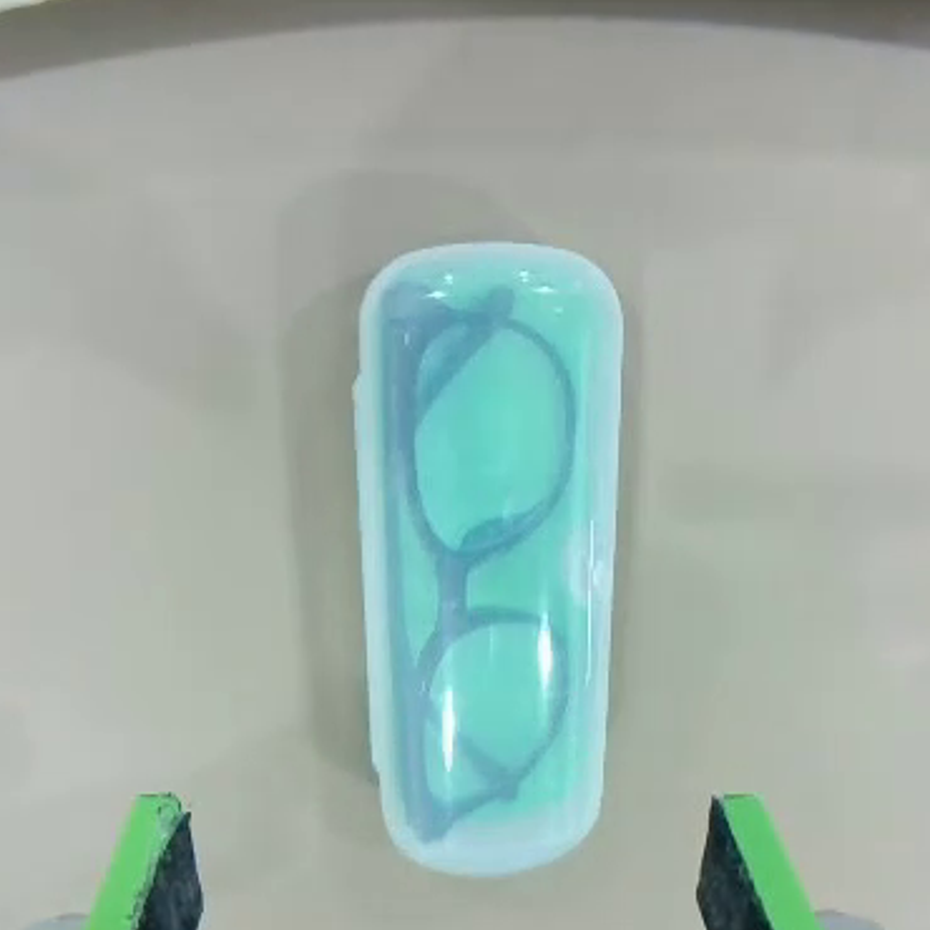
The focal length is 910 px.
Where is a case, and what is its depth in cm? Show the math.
Pixel: (483, 622)
Endpoints: (360, 560), (614, 560)
Apparent span = 614 - 360 = 254 px
Actual span: about 6.6 cm
Distance from the camera = focal length * actual span / apparent span = 910 * 6.6 / 254 = 23.6 cm
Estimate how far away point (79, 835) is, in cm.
25.3
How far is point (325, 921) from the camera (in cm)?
27.6
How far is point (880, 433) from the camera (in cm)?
24.7
